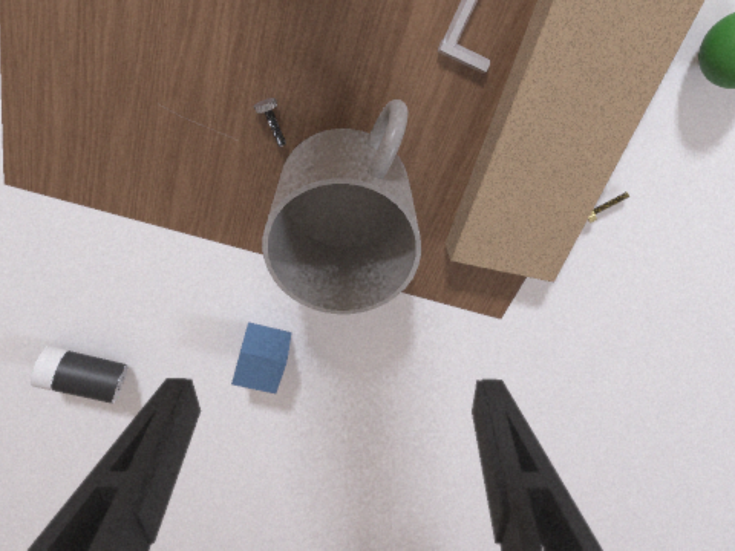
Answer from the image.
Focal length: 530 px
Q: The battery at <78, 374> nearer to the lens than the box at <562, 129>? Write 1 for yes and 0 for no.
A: 0
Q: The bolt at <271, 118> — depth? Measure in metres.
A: 0.329m
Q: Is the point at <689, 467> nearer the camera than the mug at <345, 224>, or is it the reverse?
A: the mug at <345, 224>
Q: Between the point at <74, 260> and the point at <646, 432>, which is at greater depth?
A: the point at <646, 432>
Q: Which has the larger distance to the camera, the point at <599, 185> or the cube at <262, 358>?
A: the cube at <262, 358>
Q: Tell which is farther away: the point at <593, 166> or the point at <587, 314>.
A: the point at <587, 314>
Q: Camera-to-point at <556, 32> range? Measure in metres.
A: 0.286m
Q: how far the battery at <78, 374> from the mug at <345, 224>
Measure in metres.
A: 0.244m
